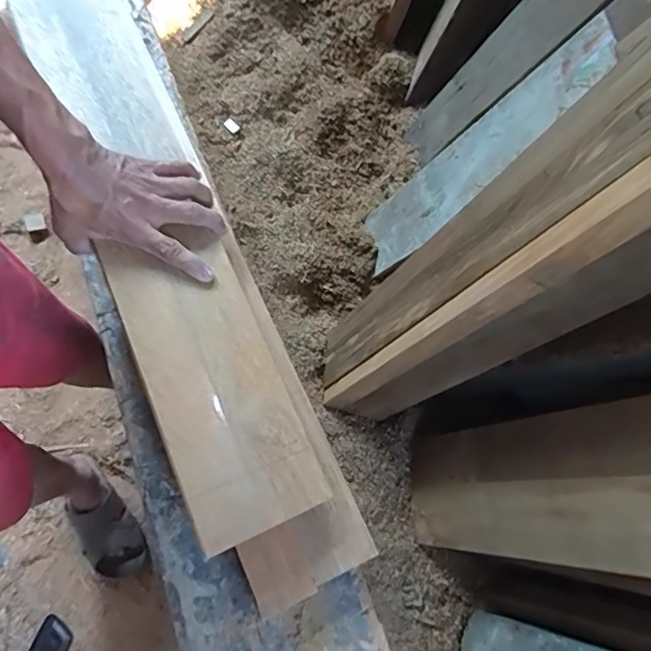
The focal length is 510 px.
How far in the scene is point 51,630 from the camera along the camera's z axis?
1.152 ft

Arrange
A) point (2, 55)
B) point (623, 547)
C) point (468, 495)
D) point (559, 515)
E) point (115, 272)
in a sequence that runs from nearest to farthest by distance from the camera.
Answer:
point (2, 55)
point (115, 272)
point (623, 547)
point (559, 515)
point (468, 495)

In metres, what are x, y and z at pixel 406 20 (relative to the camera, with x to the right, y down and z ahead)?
(0.174, -0.653, 1.096)

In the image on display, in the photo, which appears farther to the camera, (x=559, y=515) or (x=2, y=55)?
(x=559, y=515)

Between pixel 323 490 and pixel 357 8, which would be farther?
pixel 357 8

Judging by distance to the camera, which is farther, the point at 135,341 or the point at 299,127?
the point at 299,127

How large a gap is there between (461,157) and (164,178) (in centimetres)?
48.9

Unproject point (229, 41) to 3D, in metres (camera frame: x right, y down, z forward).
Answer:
(-0.213, -0.630, 1.136)

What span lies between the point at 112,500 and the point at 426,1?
1.199 metres

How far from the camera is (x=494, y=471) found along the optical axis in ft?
2.543

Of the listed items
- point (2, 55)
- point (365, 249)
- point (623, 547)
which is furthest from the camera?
point (365, 249)

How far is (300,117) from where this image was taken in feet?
3.703

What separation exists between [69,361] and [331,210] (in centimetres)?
60.5

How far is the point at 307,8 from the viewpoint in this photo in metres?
1.161

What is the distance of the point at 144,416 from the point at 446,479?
1.866 feet

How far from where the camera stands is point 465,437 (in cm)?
84.8

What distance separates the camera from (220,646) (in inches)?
18.71

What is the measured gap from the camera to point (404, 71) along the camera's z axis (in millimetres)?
1074

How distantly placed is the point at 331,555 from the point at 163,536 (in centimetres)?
16.7

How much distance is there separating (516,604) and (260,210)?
879mm

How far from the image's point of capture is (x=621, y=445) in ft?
1.962

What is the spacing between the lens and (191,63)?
112.7cm

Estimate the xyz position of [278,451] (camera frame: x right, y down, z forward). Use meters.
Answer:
(-0.043, 0.116, 0.471)
